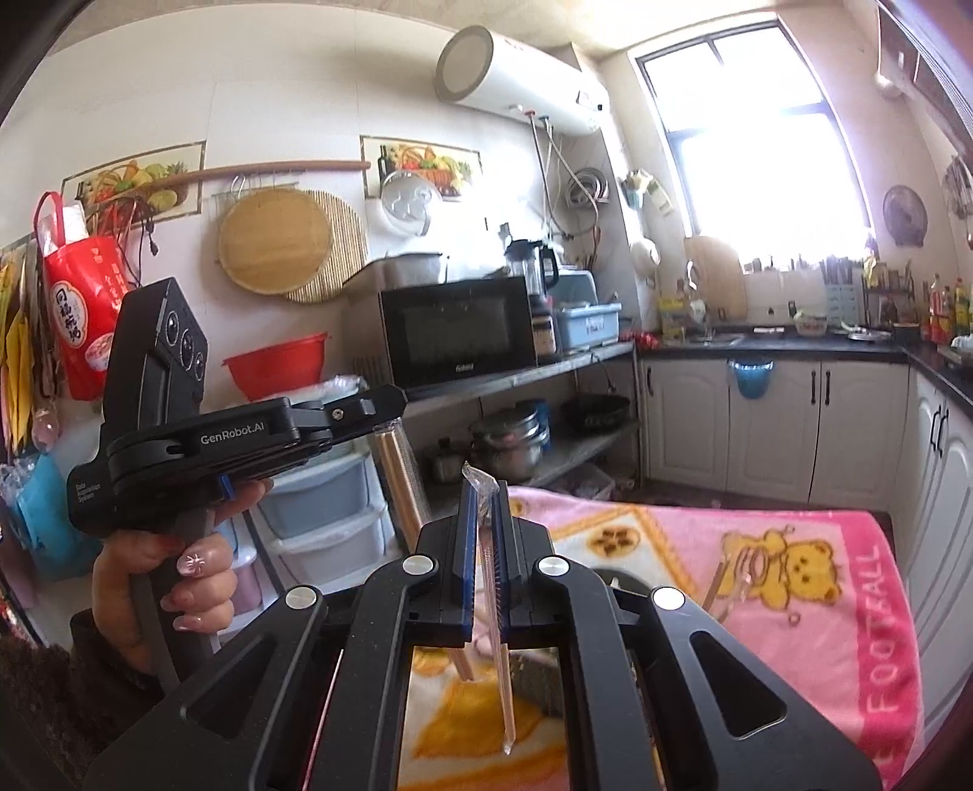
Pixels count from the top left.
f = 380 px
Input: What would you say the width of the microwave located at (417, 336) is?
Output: 246 millimeters
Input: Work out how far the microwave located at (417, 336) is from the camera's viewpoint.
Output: 903 millimeters
